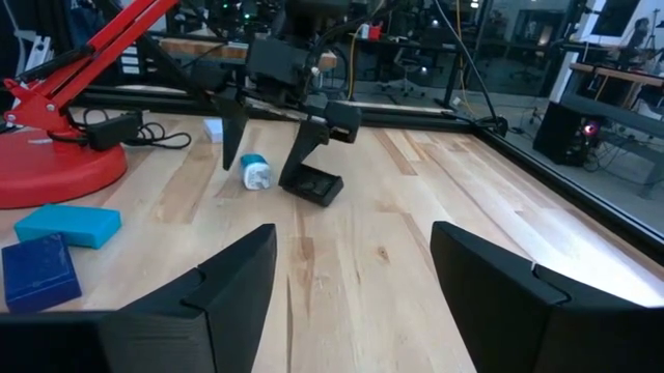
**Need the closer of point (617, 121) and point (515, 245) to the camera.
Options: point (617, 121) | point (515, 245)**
point (515, 245)

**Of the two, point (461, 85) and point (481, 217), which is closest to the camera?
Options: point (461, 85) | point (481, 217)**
point (481, 217)

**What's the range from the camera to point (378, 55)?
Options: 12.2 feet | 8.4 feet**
12.2 feet

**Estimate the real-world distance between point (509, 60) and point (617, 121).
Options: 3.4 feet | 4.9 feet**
4.9 feet

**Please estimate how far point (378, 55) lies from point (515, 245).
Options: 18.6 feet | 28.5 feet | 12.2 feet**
12.2 feet

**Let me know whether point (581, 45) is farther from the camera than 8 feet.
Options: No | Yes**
Yes

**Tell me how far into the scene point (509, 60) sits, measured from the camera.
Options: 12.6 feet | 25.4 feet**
12.6 feet

